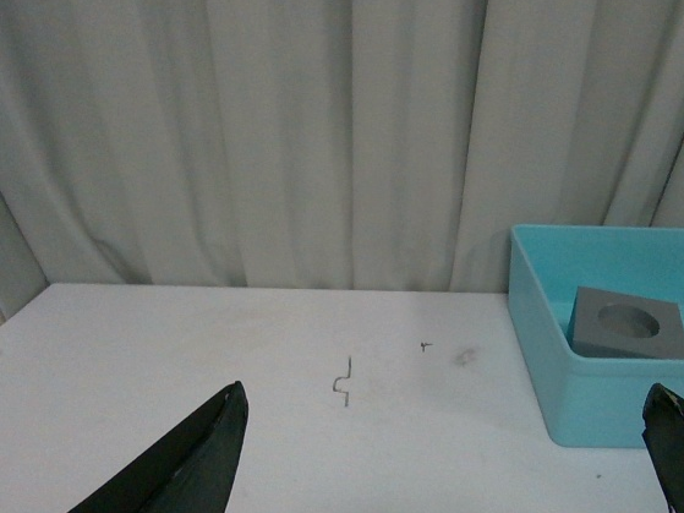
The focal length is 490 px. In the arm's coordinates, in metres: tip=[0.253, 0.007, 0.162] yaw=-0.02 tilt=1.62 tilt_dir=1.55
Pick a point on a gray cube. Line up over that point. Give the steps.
Gray cube: pixel (613, 325)
Where the gripper would land: below the image
Gap right in the image ≈ 0.197 m
Gap up in the image ≈ 0.286 m
Image right, in the arm's axes = (cos(yaw), sin(yaw)) = (cos(-0.02), sin(-0.02)) = (1.000, -0.020)
Image up, in the arm's axes = (-sin(yaw), cos(yaw)) = (0.020, 1.000)
Move = gap right * image right + gap up * image up = 0.197 * (1.000, -0.020) + 0.286 * (0.020, 1.000) = (0.203, 0.282) m
Goal = tip + move = (0.253, 0.007) + (0.203, 0.282) = (0.456, 0.289) m
Length of the move = sqrt(0.203^2 + 0.282^2) = 0.347 m
Lined up already (within 0.02 m)? 0.347 >= 0.02, so no
